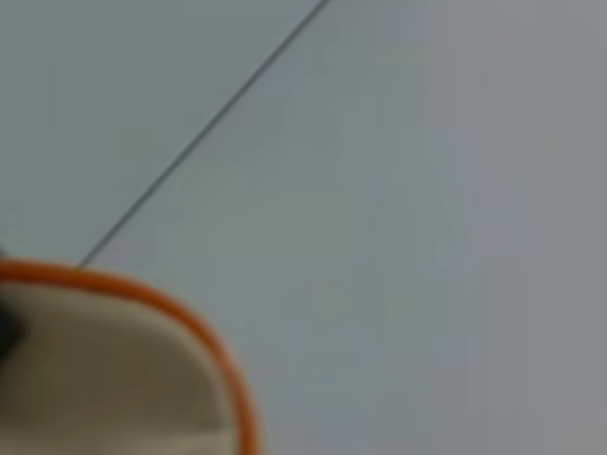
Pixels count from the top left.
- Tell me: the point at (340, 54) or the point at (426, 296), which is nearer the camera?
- The point at (426, 296) is in front.
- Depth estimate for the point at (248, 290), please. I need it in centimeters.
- 59.5 cm or so.
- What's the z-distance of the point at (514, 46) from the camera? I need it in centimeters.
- 63.3 cm from the camera.
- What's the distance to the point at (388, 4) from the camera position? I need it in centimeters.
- Looks like 66.8 cm.
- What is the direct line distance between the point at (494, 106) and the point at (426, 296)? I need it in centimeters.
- Just about 11.0 cm.
